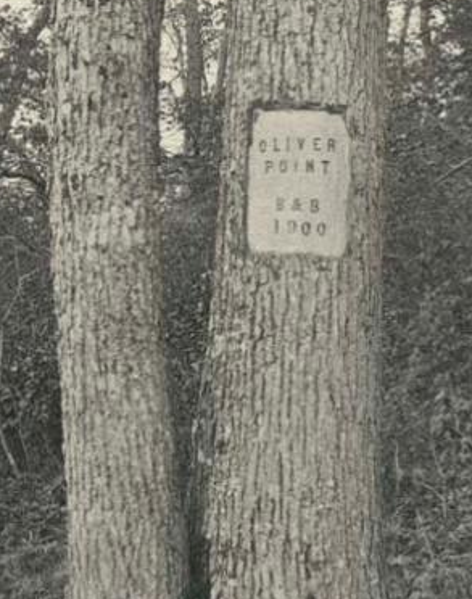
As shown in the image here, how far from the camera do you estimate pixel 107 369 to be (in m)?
4.27

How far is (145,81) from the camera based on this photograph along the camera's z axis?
14.3 ft

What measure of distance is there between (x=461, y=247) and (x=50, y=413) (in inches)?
141

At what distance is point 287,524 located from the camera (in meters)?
4.06

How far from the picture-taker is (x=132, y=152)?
14.2 ft

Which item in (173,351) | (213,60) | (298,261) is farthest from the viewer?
(213,60)

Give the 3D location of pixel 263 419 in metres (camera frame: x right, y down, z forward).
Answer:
(0.10, 0.44, 4.07)

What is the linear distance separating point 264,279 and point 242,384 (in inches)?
15.7

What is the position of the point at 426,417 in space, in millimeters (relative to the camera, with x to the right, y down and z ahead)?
(1340, 835, 7706)

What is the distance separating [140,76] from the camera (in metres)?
4.35

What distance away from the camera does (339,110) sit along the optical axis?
13.4 ft

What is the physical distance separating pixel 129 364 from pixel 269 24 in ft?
4.55

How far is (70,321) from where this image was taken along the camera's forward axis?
14.2ft

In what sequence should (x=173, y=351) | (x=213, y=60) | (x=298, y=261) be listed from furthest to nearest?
1. (x=213, y=60)
2. (x=173, y=351)
3. (x=298, y=261)

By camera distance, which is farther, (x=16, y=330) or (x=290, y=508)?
(x=16, y=330)

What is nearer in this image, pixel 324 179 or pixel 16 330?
pixel 324 179

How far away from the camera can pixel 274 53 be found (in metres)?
4.08

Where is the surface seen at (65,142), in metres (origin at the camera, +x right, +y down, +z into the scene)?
(-0.66, -0.61, 4.32)

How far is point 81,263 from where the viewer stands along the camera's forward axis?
14.1 feet

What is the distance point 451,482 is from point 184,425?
1.76 meters

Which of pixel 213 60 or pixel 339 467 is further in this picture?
pixel 213 60

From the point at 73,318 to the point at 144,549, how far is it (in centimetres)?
94

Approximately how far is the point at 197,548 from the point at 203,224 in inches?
215
